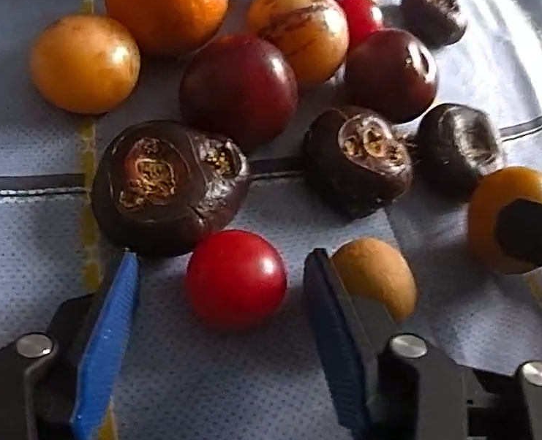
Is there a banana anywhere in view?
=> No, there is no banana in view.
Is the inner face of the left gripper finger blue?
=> Yes, it's blue.
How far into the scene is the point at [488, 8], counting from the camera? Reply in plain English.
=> The camera is 0.272 m from the point at [488, 8].
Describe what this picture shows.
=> A gripper's two fingers reach toward a bright red round fruit on a grey-blue cloth, with orange, tan, dark red and dark brown fruit-like items around it.
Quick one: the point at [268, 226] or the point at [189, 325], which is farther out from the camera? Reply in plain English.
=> My answer is the point at [268, 226].
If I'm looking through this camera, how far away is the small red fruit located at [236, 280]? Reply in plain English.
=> 0.112 m.
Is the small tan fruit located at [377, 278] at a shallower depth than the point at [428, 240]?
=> yes
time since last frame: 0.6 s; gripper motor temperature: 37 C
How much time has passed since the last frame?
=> 0.6 s have passed since the last frame.
